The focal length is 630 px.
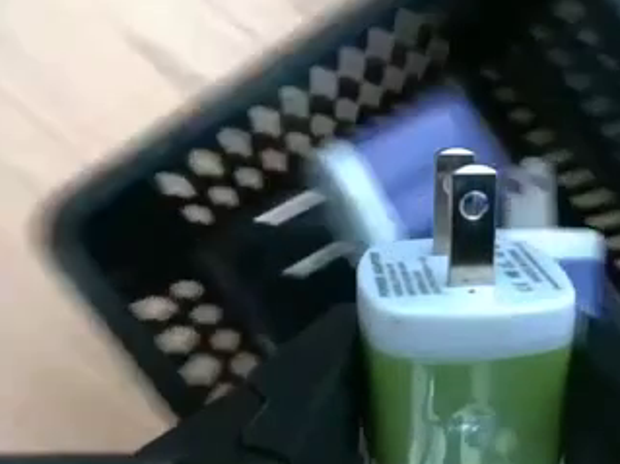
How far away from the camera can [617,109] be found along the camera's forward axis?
122 mm

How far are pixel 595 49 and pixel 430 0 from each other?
0.117ft

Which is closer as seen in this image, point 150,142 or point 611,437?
point 611,437

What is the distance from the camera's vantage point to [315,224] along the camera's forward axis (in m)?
0.132

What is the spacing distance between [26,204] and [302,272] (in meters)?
0.067

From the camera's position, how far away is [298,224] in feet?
0.433

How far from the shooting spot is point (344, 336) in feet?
0.297

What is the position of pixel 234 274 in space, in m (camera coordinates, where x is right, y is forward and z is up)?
(-0.015, 0.133, -0.009)

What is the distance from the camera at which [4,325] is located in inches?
5.88

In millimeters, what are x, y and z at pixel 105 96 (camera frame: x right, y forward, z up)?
(-47, 155, 32)

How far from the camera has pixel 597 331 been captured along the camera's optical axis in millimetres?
89

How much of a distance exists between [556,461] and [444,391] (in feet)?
0.073

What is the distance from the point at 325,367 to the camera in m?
0.081

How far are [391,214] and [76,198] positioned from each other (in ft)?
0.183

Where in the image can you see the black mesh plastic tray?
(232, 237)

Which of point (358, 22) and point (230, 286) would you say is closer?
point (358, 22)

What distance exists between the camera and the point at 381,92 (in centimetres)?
12.6

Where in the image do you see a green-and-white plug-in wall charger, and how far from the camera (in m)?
(465, 383), 0.079 m

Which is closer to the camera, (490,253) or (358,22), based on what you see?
(490,253)
